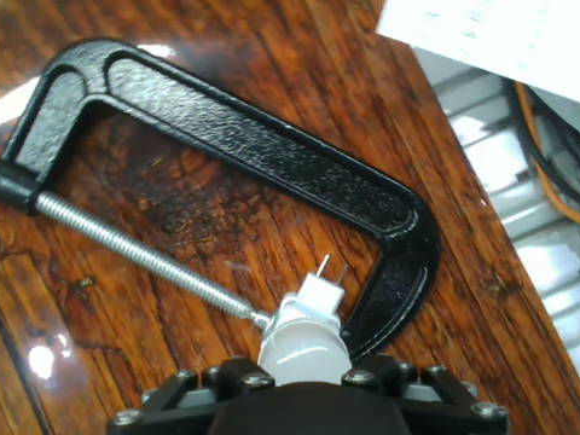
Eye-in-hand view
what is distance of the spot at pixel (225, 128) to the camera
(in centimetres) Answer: 37.7 centimetres.
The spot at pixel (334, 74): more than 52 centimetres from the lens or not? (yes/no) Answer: No.
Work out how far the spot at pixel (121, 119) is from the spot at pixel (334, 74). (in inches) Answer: 6.0 inches.
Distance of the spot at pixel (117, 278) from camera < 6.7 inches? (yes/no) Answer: No.
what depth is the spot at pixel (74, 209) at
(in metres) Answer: 0.375 metres.
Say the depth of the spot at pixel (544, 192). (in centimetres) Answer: 37.9 centimetres.
